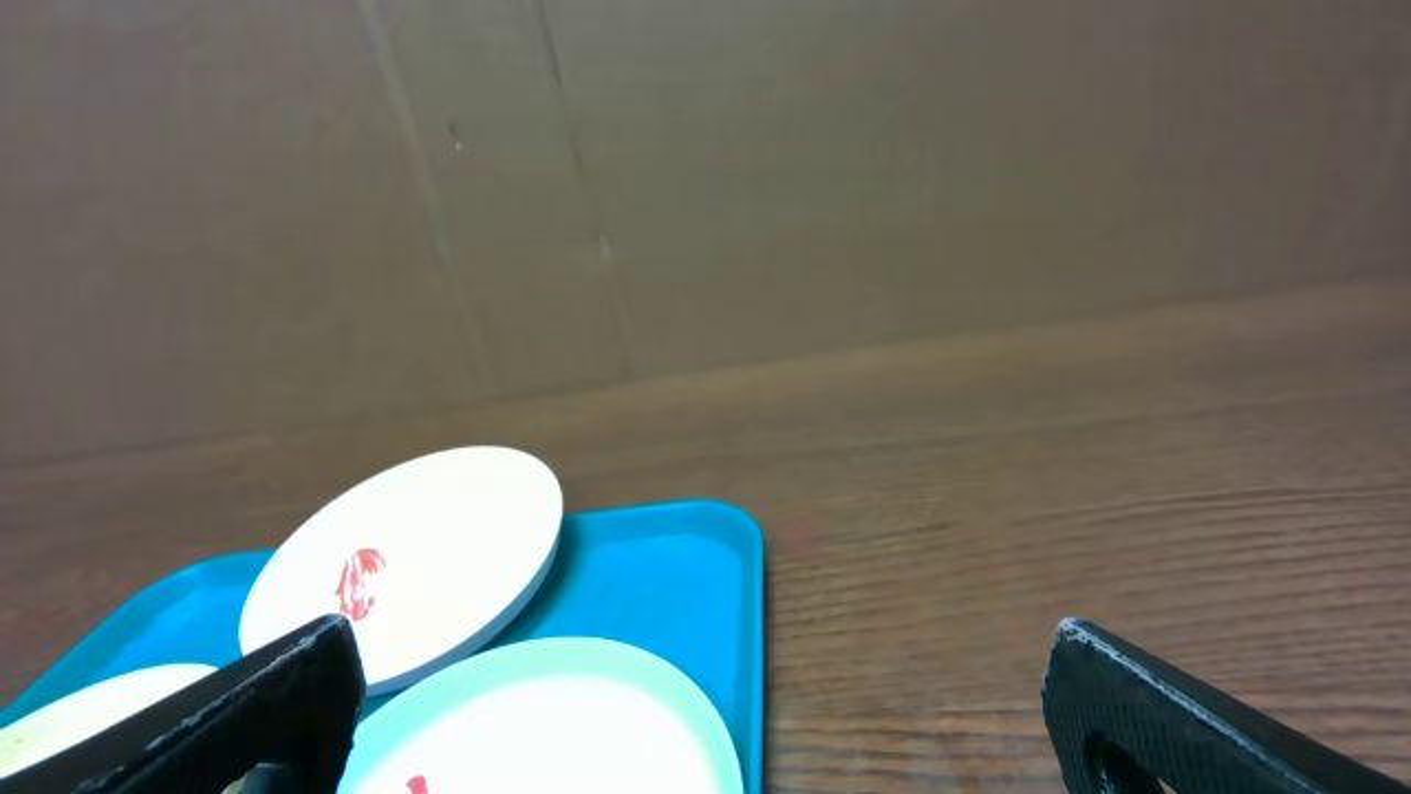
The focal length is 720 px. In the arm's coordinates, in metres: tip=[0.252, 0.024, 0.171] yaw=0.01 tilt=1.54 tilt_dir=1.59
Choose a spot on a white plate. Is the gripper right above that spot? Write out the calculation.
White plate: pixel (408, 561)
Where the gripper would land: below the picture
Error right in the picture ≈ -0.219 m
Error up in the picture ≈ 0.273 m
Picture right, in the arm's axes = (cos(yaw), sin(yaw)) = (cos(0.01), sin(0.01)) = (1.000, 0.010)
Picture up, in the arm's axes = (-sin(yaw), cos(yaw)) = (-0.010, 1.000)
Move = error right × picture right + error up × picture up = -0.219 × (1.000, 0.010) + 0.273 × (-0.010, 1.000) = (-0.222, 0.271) m
Goal = tip + move = (0.252, 0.024) + (-0.222, 0.271) = (0.030, 0.295) m
Length of the move = √((-0.222)² + 0.271²) = 0.350 m
Lined up (within 0.02 m)? 0.350 ≥ 0.02, so no
